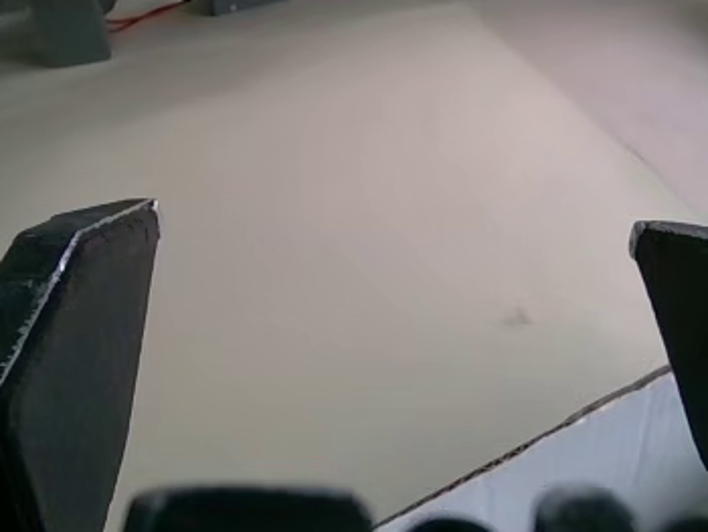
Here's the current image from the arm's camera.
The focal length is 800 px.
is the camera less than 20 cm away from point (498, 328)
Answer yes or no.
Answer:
No
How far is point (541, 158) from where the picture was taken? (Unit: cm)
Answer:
42.1
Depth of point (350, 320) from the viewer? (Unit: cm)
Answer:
34.5
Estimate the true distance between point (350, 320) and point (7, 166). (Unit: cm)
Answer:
22.6
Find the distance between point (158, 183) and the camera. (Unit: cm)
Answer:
42.3
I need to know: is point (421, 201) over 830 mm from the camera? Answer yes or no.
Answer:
No
